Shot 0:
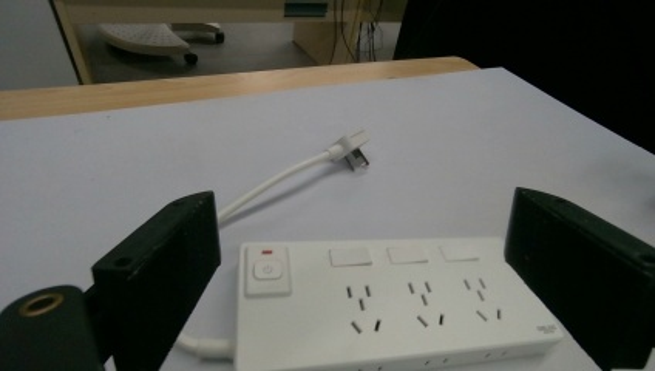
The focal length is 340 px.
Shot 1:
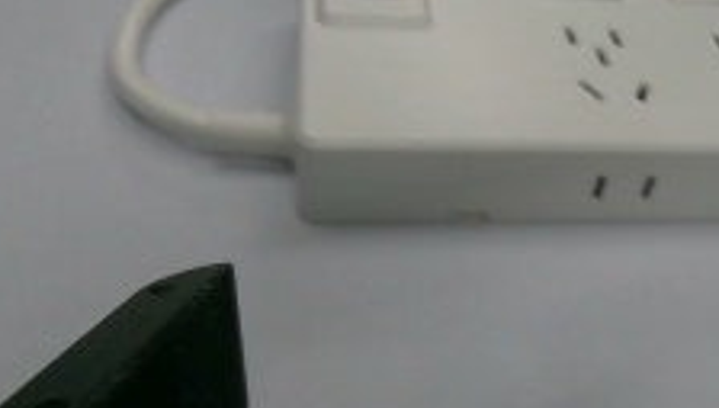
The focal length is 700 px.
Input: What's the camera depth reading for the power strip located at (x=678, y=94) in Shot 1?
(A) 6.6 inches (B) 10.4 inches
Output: A
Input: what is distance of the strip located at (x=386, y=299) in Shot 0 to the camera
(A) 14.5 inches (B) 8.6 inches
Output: B
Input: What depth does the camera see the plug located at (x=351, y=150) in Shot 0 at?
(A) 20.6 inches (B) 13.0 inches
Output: B
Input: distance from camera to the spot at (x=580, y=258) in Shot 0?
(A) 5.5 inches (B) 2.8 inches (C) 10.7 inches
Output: B
